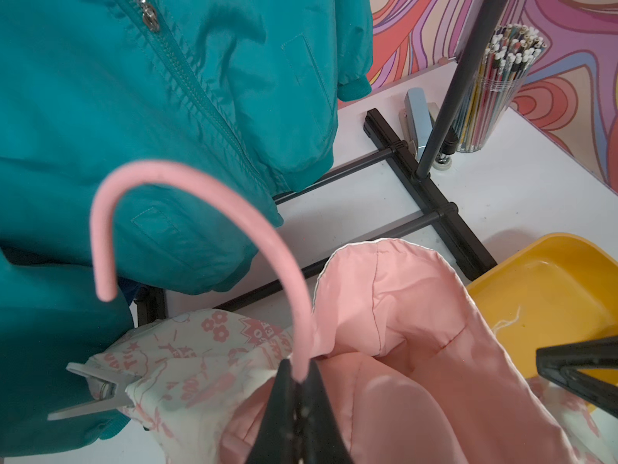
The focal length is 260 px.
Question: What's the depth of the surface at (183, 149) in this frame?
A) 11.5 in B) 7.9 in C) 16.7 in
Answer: B) 7.9 in

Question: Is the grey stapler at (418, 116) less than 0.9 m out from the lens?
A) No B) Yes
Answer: B) Yes

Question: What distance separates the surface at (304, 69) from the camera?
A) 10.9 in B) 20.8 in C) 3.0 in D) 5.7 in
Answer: A) 10.9 in

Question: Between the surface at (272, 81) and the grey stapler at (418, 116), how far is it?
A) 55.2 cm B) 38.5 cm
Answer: B) 38.5 cm

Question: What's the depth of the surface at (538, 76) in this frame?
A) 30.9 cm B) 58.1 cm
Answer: B) 58.1 cm

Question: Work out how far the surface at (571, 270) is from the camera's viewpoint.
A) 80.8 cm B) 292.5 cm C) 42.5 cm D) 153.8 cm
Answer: C) 42.5 cm

